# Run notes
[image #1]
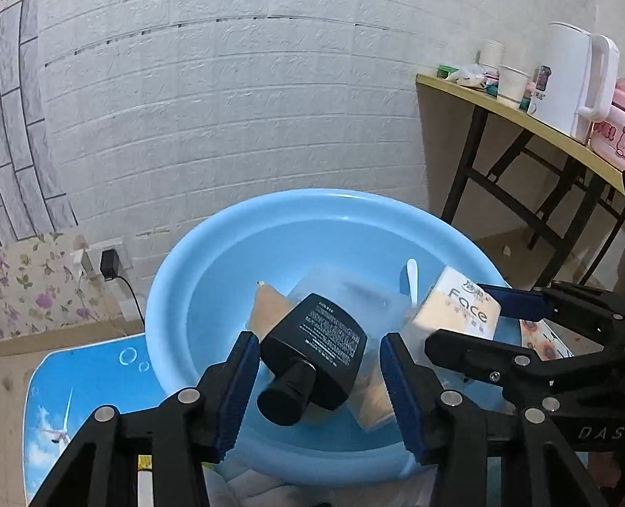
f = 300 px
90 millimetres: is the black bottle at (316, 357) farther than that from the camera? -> Yes.
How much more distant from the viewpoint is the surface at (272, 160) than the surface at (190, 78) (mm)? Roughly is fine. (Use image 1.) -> 191 millimetres.
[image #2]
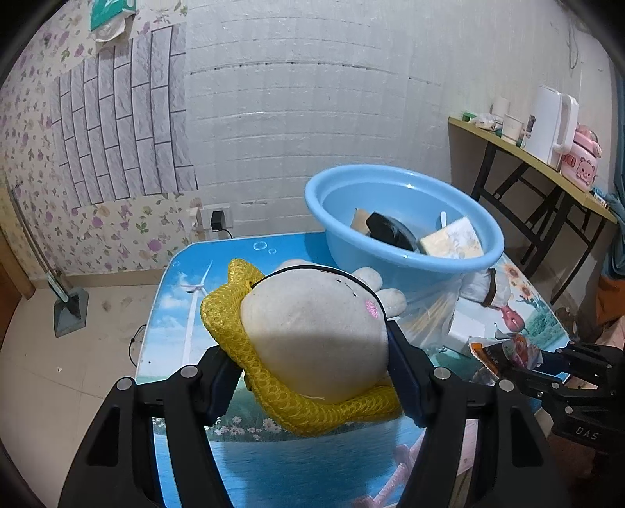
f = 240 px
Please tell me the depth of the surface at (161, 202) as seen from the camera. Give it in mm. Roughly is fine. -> 728 millimetres.
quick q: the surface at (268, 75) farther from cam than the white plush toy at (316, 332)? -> Yes.
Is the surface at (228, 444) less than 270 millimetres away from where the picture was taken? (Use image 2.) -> Yes.
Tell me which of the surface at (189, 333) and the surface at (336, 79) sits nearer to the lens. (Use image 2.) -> The surface at (189, 333).
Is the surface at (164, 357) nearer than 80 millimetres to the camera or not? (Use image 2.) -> No.
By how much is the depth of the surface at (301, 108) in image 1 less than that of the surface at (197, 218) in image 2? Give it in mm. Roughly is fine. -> 147 millimetres.
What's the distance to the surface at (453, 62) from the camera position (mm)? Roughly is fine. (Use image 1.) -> 640 millimetres.
